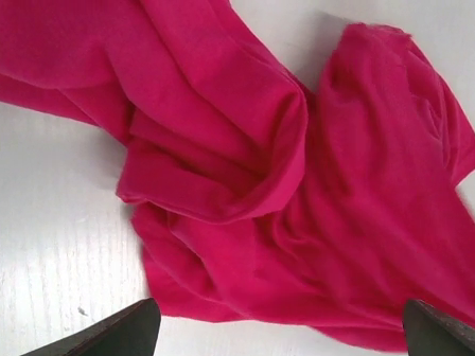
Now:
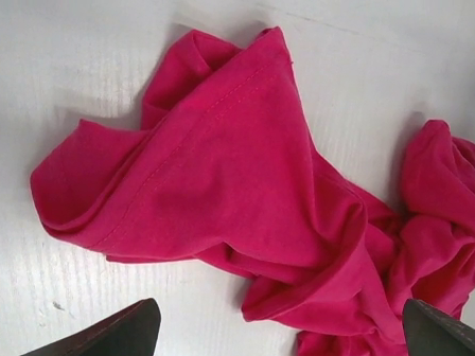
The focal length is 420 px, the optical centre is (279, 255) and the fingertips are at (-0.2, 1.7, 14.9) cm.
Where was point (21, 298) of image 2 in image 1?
[50, 302]
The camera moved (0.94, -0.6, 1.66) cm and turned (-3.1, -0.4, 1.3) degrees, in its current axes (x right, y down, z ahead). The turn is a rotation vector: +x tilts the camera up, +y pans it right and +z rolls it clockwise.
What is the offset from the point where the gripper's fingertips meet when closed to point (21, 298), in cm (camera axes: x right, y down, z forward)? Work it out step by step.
Match in image 1: (50, 302)
Lens distortion: small
Without the rotation = (50, 302) rotated by (3.1, 0.4, -1.3) degrees = (56, 284)
Disparity in x = 56 - 21 = 35 px
Pixels from centre = 56 - 279 = -223 px
Depth = (focal length * move right - pixels from centre * move ahead) / disparity = (420 * 0.94 - (-223) * 1.66) / 35 = (394.8 - (-370.18)) / 35 = 764.98 / 35 = 21.9 cm
Right of the camera = (x - centre x) * depth / focal length = (21 - 279) * 21.9 / 420 = -13.5 cm
Down from the camera = (y - centre y) * depth / focal length = (298 - 255) * 21.9 / 420 = 2.2 cm
From the fingertips = (right, down, depth) - fingertips = (-13.5, 2.2, 21.9) - (-0.2, 1.7, 14.9) = (-13.3, 0.5, 7.0) cm
Is that point where the fingertips would close? no
